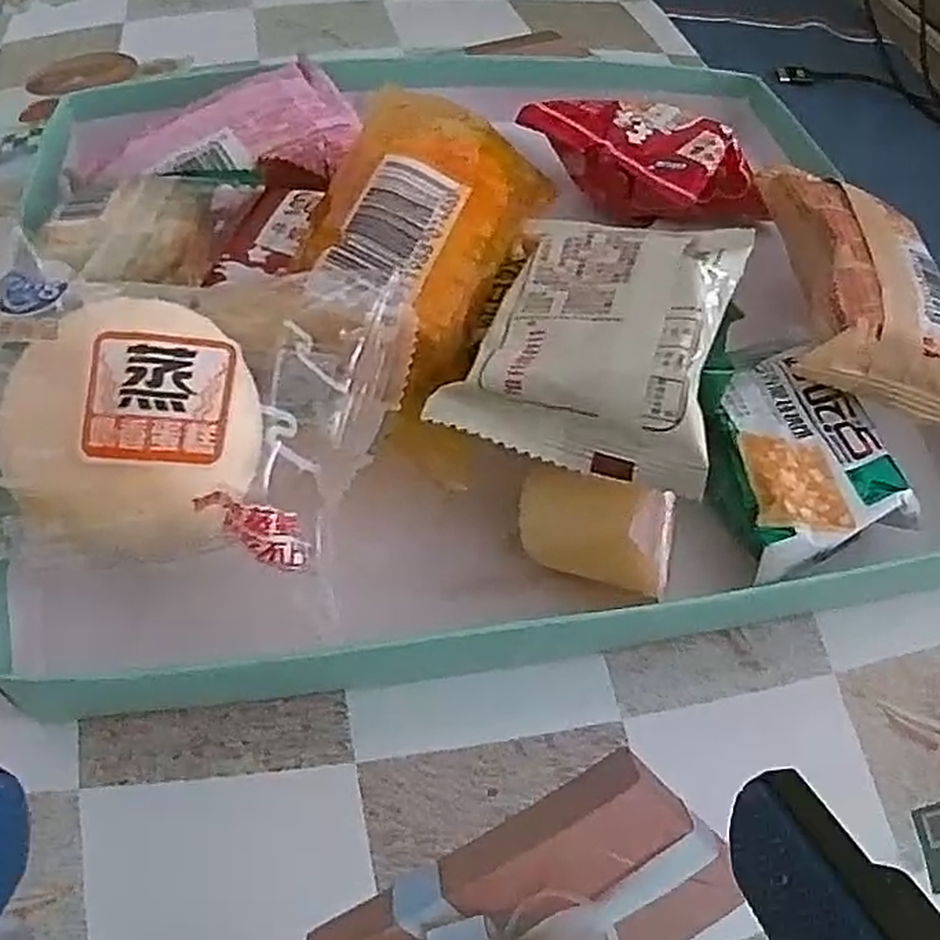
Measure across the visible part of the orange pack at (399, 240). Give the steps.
True span ≈ 4.7 cm
Edges: (327, 203), (491, 287)
Span in pixels = sqrt((491 - 327)^2 + (287 - 203)^2) = 184 px
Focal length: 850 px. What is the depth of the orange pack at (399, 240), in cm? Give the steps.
Distance = focal length * true span / span in pixels = 850 * 4.7 / 184 = 21.7 cm
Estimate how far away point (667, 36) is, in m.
0.37
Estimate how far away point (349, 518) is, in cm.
22.5
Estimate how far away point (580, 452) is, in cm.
18.2
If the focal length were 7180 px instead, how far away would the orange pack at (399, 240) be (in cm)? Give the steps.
Distance = focal length * true span / span in pixels = 7180 * 4.7 / 184 = 183.4 cm
